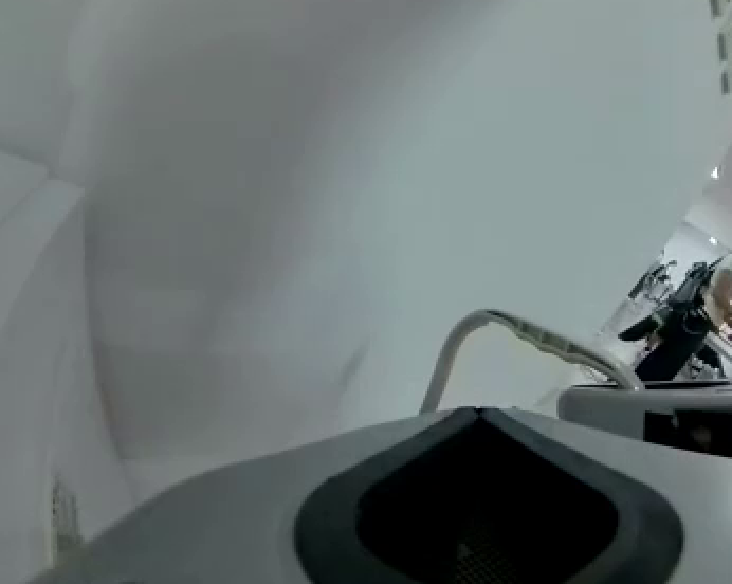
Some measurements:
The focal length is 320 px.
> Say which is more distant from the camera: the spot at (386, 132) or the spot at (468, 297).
the spot at (468, 297)
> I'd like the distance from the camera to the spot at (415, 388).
about 57.1 cm
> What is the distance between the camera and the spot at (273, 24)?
about 18.0 cm
